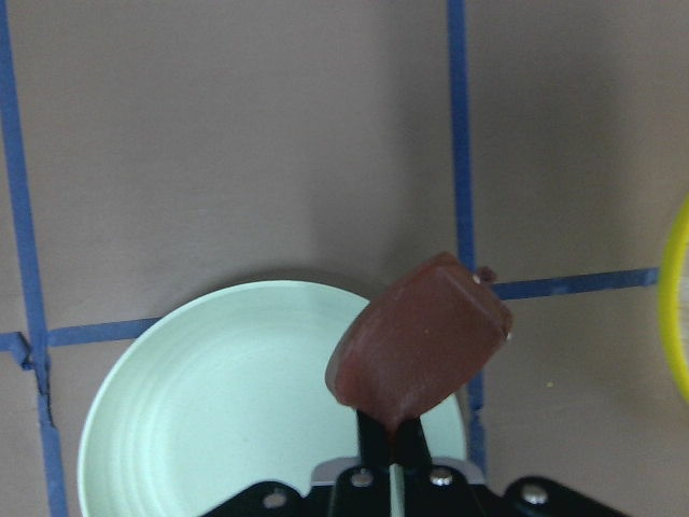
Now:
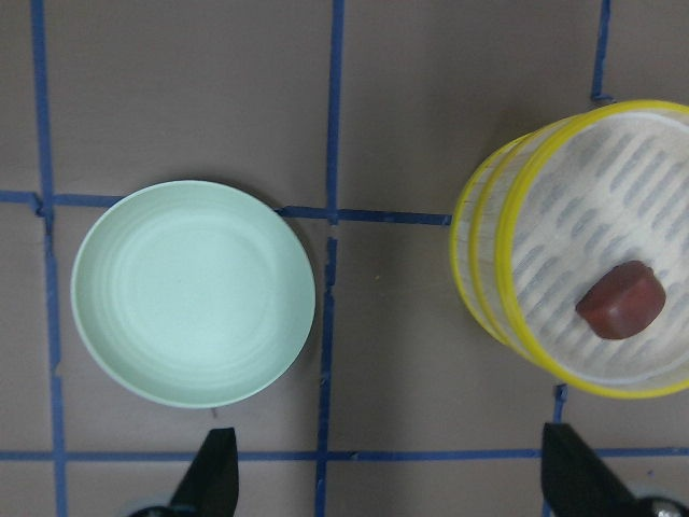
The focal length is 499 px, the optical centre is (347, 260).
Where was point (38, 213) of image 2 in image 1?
[25, 364]
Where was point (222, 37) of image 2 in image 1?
[271, 55]
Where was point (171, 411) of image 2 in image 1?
out of view
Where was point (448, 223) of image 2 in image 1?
[654, 281]
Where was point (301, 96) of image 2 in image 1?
[402, 124]
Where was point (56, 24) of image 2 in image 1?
[23, 75]
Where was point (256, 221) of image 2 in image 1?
hidden
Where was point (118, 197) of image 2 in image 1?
[146, 322]
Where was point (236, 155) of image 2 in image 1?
[314, 230]
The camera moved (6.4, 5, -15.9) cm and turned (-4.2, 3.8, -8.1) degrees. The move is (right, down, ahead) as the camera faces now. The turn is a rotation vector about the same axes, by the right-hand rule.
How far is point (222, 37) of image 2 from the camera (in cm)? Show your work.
Same point in image 1: (271, 55)
Lens distortion: small
Corrected for the turn = (271, 55) rotated by (4.2, -3.8, 8.1) degrees = (267, -3)
Parallax in x = 267 - 222 = 45 px
Pixels from centre = 267 - 347 = -80 px
Depth = (focal length · move right - pixels from centre · move ahead) / parallax = (499 · 6.4 - (-80) · (-15.9)) / 45 = (3193.6 - 1272) / 45 = 1921.6 / 45 = 42.7 cm
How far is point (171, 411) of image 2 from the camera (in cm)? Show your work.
Same point in image 1: out of view, so can't triangulate
Depth by eye ≈ 46.4 cm
